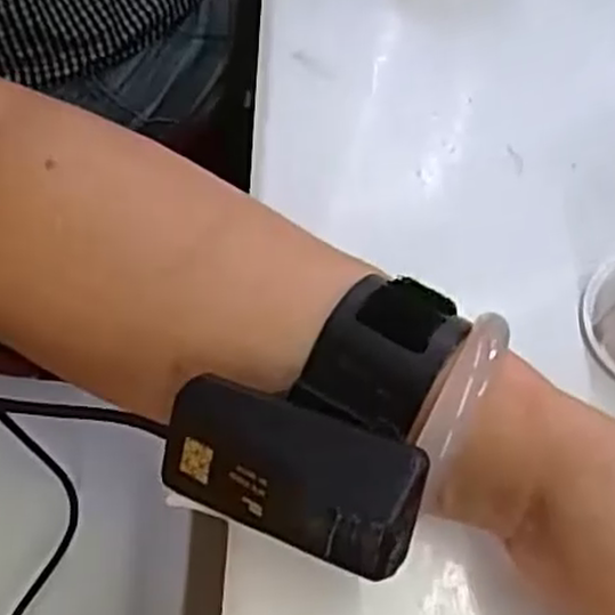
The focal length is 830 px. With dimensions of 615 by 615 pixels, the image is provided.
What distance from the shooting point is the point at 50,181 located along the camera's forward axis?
0.26 m

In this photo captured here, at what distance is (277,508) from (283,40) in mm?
224

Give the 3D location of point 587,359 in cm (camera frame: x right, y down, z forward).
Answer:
(10.3, 1.9, 30.1)

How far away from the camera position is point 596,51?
1.168ft

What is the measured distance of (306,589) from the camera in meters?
0.28

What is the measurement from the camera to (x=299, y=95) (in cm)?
35.3

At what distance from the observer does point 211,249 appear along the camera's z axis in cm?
25.3

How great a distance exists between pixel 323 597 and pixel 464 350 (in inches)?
3.96

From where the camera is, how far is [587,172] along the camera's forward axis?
1.093ft

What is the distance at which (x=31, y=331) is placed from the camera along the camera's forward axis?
10.86 inches

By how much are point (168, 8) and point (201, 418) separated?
1.364 ft

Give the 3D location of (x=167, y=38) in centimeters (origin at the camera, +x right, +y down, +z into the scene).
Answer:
(-9.7, -18.7, 56.9)

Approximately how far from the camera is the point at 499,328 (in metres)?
0.24

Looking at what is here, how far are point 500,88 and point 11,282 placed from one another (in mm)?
214

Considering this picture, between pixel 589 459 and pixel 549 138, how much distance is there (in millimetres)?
173

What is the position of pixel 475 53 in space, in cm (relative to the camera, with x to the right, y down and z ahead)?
(7.4, -11.2, 35.4)

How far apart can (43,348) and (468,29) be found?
22.5 cm

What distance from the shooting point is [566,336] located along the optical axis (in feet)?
1.00
